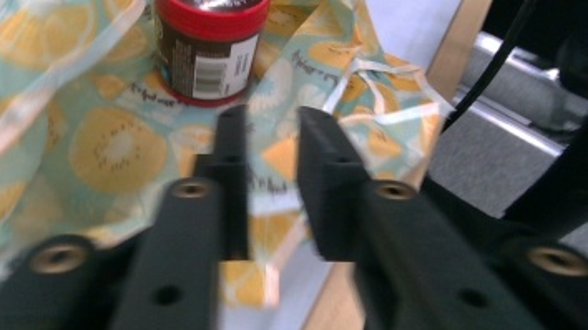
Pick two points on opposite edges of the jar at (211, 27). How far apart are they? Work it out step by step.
Physical size: about 5.8 cm
Edges: (154, 11), (258, 40)
Apparent size = sqrt((258 - 154)^2 + (40 - 11)^2) = 108 px
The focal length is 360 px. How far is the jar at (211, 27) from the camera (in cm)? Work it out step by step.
Distance = focal length * physical size / apparent size = 360 * 5.8 / 108 = 19.3 cm
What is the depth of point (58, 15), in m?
0.140
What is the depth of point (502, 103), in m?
1.251
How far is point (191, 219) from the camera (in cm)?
6.7
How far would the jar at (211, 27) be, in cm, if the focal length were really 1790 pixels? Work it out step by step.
Distance = focal length * physical size / apparent size = 1790 * 5.8 / 108 = 96.1 cm
